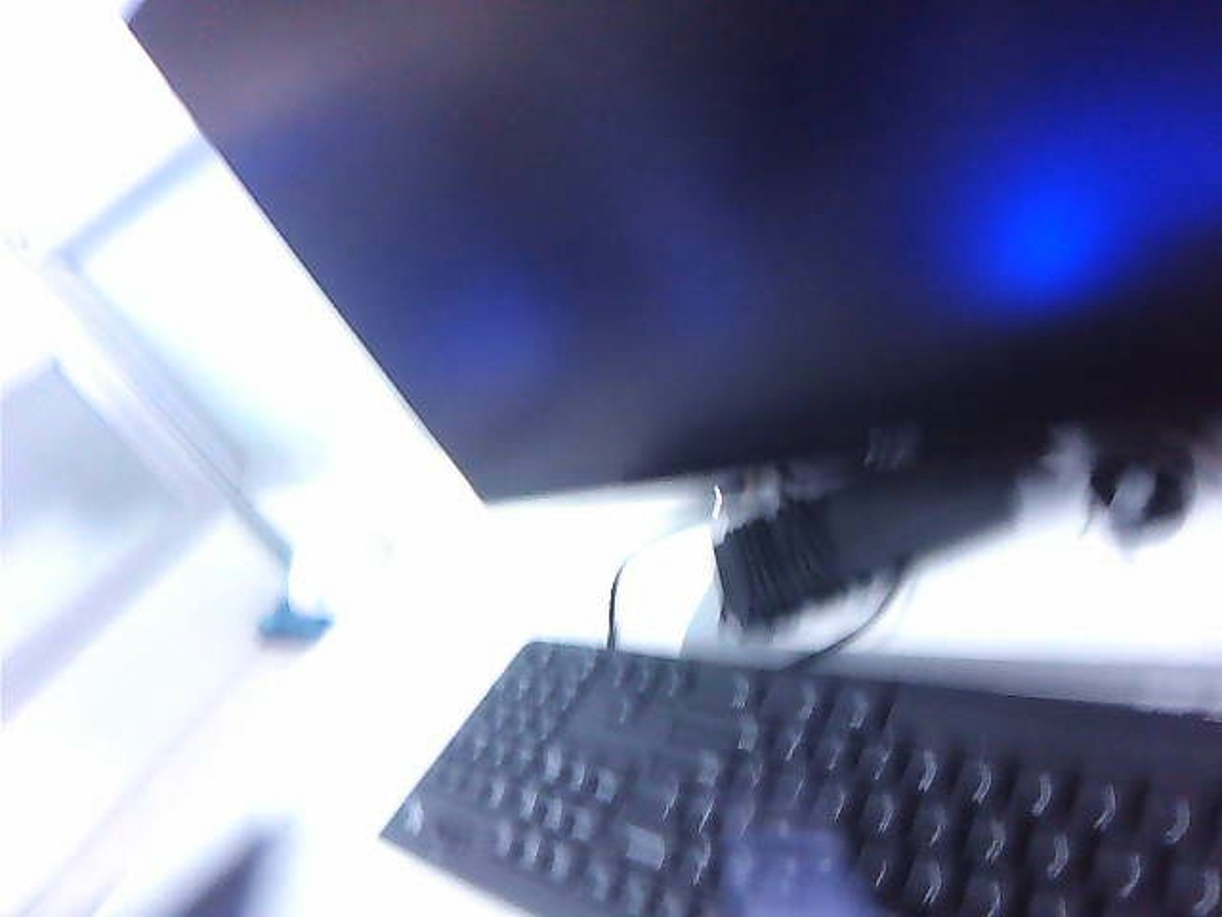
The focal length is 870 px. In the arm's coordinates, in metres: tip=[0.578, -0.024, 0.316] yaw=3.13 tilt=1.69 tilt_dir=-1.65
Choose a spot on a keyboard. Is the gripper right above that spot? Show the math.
Keyboard: pixel (613, 782)
Going straight down, the gripper lands: below the image
Offset right in the image ≈ -0.102 m
Offset up in the image ≈ 0.222 m
Image right, in the arm's axes = (cos(yaw), sin(yaw)) = (cos(3.13), sin(3.13)) = (-1.000, 0.012)
Image up, in the arm's axes = (-sin(yaw), cos(yaw)) = (-0.012, -1.000)
Move = offset right × image right + offset up × image up = -0.102 × (-1.000, 0.012) + 0.222 × (-0.012, -1.000) = (0.099, -0.223) m
Target = tip + move = (0.578, -0.024) + (0.099, -0.223) = (0.677, -0.247) m
Length of the move = √(0.099² + (-0.223)²) = 0.244 m
Lined up (within 0.02 m)? 0.244 ≥ 0.02, so no
